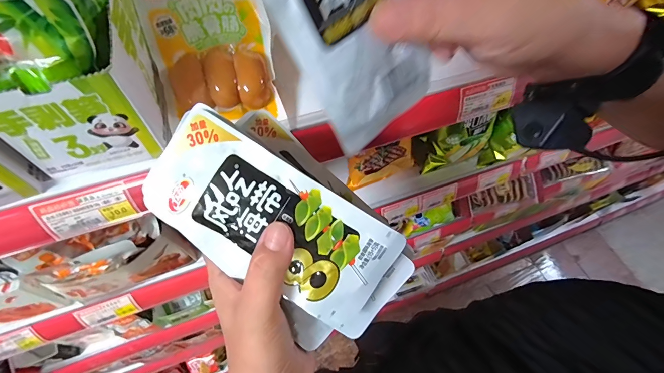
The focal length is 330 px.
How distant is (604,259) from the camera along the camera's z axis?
4.602ft

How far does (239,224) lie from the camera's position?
19.2cm

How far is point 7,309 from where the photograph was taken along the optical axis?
414 mm

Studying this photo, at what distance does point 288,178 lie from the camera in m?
0.195

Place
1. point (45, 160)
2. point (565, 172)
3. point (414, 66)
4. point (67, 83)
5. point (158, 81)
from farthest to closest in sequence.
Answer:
1. point (565, 172)
2. point (158, 81)
3. point (45, 160)
4. point (67, 83)
5. point (414, 66)

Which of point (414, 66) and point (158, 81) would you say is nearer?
point (414, 66)

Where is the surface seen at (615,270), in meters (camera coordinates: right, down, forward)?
(1.191, 0.353, 1.386)

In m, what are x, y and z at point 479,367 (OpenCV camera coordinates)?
(0.093, 0.114, 0.208)

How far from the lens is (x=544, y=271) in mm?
1379

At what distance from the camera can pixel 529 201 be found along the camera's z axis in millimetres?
826

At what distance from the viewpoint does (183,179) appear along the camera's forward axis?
0.191 metres

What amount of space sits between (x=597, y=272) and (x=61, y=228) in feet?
5.779

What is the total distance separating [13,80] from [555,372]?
1.219 feet

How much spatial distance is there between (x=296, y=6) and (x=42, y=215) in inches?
11.18

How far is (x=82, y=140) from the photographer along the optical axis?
25.9 centimetres

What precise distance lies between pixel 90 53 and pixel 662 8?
0.564 metres

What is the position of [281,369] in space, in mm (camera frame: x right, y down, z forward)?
(-30, 109, 198)

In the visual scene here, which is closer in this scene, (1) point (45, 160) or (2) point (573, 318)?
(2) point (573, 318)

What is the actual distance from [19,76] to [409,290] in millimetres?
1168

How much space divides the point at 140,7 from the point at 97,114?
11.7 cm

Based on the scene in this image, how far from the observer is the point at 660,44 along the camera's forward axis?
18.8 centimetres

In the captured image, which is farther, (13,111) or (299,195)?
(13,111)

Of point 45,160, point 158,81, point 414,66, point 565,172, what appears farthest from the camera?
point 565,172
